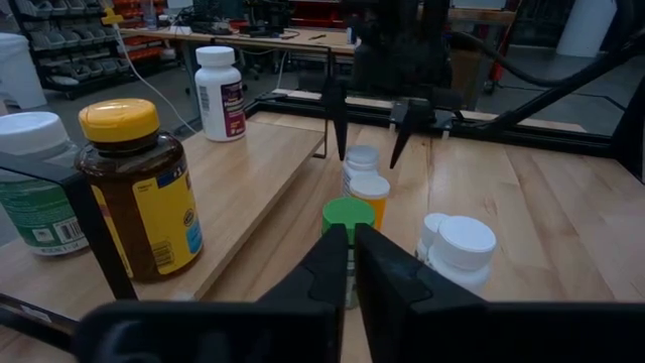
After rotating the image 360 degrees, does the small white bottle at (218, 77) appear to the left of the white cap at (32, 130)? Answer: no
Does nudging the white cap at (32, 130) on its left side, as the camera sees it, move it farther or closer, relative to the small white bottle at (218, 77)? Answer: closer
